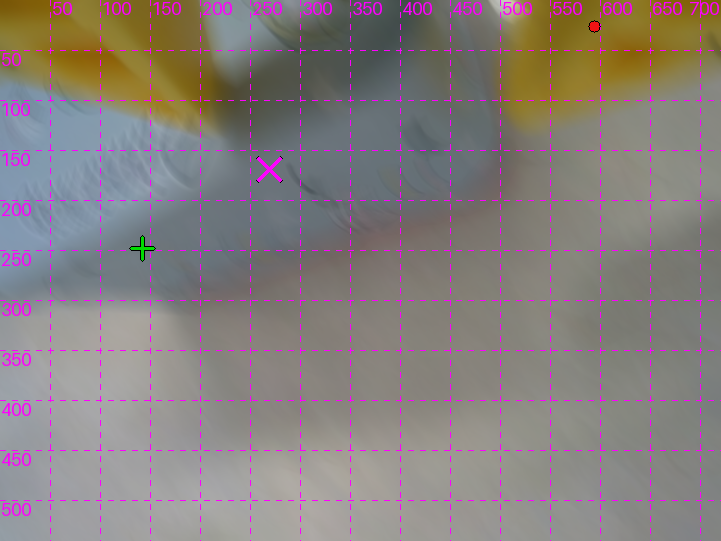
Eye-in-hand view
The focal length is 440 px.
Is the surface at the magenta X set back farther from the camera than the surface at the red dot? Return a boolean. True
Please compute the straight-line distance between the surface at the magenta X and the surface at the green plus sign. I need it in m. 0.057m.
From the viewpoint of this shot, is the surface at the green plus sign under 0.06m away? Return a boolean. False
